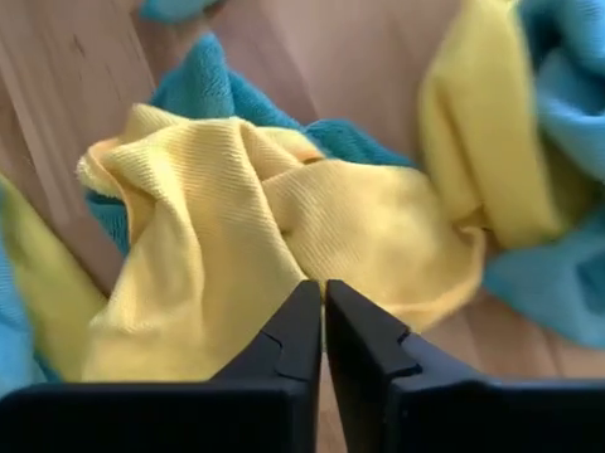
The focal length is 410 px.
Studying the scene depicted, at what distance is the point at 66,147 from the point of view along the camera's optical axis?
248 millimetres

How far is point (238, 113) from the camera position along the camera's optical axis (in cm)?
22.5

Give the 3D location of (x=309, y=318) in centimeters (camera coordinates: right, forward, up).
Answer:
(0.1, 8.0, -1.8)

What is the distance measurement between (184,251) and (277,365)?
13.8 centimetres

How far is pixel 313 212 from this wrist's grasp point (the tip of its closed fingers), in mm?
73

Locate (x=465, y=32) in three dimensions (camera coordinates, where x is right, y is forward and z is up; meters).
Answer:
(0.082, 0.209, 0.099)

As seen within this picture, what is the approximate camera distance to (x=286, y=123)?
0.756ft

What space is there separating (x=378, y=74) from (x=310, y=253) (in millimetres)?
142

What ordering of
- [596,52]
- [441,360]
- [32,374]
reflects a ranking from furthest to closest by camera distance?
[32,374]
[596,52]
[441,360]

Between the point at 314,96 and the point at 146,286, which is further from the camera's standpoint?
the point at 314,96

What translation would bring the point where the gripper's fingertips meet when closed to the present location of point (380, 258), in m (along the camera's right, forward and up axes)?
(0.028, 0.075, 0.005)

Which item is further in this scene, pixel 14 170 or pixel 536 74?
pixel 14 170

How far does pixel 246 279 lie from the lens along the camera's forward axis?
0.619 ft

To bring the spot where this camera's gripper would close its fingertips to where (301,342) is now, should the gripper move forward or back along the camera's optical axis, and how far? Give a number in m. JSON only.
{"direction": "back", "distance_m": 0.040}

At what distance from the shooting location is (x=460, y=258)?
21.5 cm

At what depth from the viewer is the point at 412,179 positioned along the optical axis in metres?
0.22

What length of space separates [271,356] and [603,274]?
0.769 ft

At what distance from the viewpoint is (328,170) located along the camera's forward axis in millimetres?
181

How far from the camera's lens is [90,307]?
23.6 centimetres

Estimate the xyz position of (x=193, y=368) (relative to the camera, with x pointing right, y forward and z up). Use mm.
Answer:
(-55, 201, -71)

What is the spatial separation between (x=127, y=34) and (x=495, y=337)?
30.1cm

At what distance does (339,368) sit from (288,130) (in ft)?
0.51

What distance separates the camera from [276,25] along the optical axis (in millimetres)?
257

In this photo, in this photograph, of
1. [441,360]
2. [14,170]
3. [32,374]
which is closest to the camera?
[441,360]

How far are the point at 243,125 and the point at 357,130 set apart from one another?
7.5cm

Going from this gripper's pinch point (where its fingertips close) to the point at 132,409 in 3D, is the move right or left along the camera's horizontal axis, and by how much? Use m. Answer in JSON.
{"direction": "left", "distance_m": 0.021}
